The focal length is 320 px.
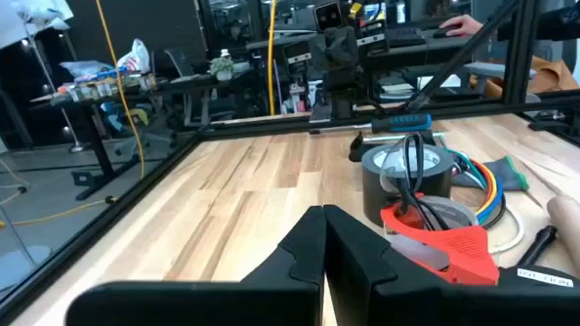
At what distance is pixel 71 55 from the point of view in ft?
11.484

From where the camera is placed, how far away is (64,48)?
3475mm

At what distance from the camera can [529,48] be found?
0.631 m

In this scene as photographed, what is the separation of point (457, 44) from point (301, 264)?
1.125 m

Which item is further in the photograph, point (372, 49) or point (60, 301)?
point (372, 49)

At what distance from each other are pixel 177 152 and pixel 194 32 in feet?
9.968

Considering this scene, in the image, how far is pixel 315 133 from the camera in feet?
2.411

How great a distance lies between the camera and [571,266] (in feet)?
0.960

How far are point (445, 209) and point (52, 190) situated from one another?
339.7 cm

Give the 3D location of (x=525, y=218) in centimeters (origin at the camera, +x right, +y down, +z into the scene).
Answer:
(27.2, 6.4, 36.3)

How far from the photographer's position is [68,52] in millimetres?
3491

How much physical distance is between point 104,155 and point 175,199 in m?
2.733

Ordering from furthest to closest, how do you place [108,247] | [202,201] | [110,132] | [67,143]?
1. [67,143]
2. [110,132]
3. [202,201]
4. [108,247]

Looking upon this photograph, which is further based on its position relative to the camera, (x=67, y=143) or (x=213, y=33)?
(x=67, y=143)

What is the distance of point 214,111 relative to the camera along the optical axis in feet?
10.122

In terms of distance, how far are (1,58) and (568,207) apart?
5.096 meters

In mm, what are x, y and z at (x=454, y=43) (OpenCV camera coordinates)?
(518, -377, 995)

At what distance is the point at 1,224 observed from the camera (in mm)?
2269

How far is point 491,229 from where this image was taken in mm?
355

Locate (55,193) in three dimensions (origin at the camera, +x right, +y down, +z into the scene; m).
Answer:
(-2.059, 0.270, 2.716)

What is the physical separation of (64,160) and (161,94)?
7.677ft

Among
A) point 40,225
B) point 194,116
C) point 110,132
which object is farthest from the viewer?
point 110,132

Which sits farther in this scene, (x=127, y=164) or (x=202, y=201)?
(x=127, y=164)
